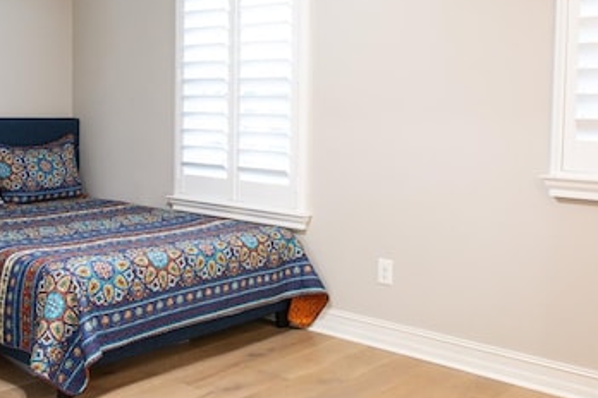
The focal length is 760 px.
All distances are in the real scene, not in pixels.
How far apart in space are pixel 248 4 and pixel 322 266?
1453 mm

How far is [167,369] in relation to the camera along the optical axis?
3357mm

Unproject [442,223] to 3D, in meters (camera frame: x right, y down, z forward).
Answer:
(0.64, 0.11, 3.52)

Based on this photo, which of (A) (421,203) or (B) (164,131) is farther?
(B) (164,131)

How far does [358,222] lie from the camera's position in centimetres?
381

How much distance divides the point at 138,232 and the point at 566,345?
196 centimetres

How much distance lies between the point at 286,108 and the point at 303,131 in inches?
6.0

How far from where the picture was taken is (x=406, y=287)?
3.67m

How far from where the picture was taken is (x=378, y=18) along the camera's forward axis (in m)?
3.63

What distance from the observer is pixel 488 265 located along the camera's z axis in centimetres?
340

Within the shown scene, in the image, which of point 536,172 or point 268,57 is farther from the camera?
point 268,57

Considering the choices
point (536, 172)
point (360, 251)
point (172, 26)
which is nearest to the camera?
point (536, 172)

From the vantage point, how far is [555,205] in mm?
3196

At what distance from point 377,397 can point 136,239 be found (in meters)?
1.27

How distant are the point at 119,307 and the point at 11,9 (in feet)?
8.76

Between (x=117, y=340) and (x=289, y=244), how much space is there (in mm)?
1130

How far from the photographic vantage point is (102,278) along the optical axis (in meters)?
2.99

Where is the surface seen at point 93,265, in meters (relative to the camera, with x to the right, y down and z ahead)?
(-0.82, 0.26, 3.01)

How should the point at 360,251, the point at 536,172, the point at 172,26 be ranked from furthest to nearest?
the point at 172,26 > the point at 360,251 > the point at 536,172

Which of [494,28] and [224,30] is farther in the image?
[224,30]

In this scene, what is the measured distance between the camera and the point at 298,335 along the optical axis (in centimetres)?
390

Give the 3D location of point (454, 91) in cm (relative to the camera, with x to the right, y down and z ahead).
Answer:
(69, -48, 342)

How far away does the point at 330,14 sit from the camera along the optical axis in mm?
3790
